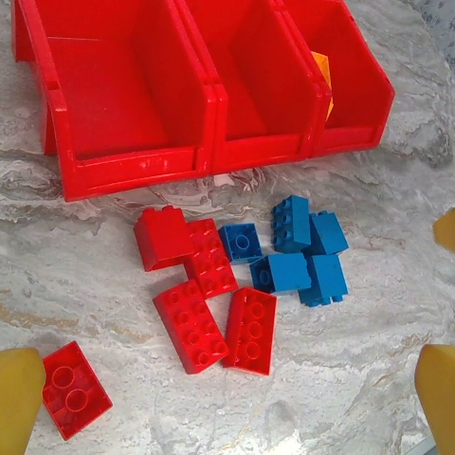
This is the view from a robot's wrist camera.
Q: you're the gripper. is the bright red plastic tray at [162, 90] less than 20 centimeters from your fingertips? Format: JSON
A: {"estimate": false}
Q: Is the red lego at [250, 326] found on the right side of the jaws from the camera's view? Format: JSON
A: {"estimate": true}
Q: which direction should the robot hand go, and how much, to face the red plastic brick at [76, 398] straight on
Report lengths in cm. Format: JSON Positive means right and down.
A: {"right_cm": -9.2, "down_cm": 11.9}
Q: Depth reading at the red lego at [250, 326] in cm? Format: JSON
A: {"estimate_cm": 29.7}
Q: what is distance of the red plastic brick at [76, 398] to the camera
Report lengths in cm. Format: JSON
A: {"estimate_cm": 22.5}
